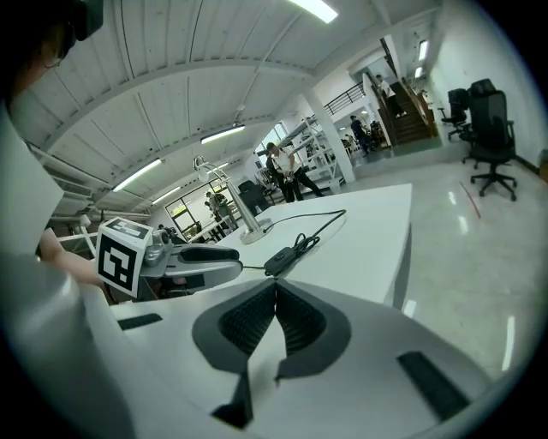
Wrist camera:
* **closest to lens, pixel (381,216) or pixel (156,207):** pixel (381,216)
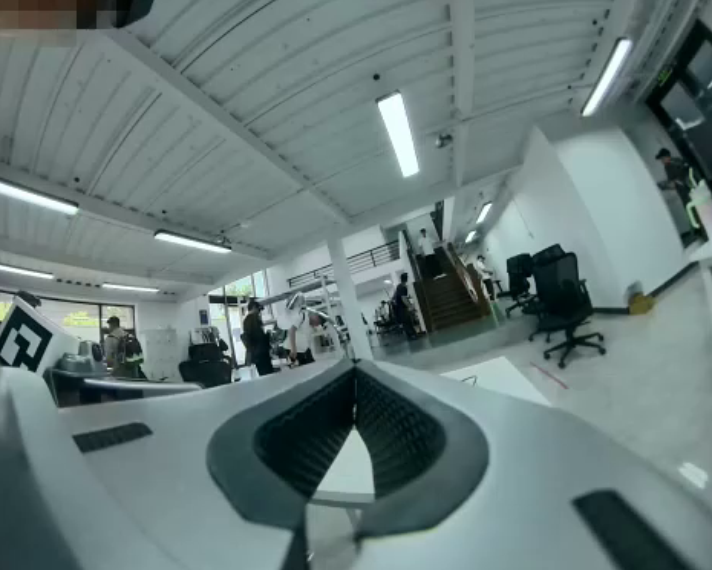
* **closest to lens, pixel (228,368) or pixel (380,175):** pixel (228,368)
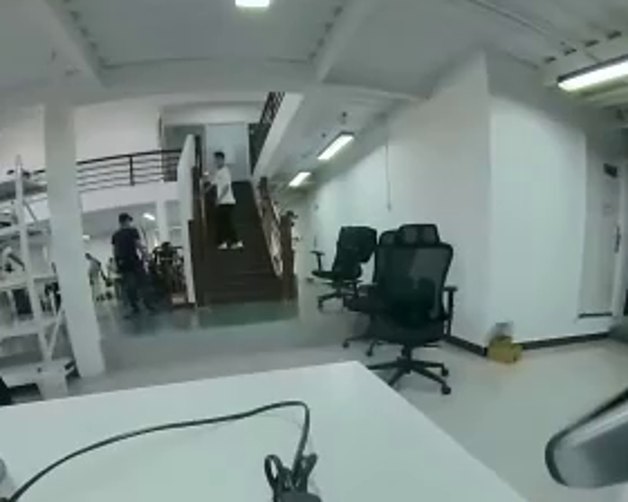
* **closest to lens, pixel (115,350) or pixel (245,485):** pixel (245,485)
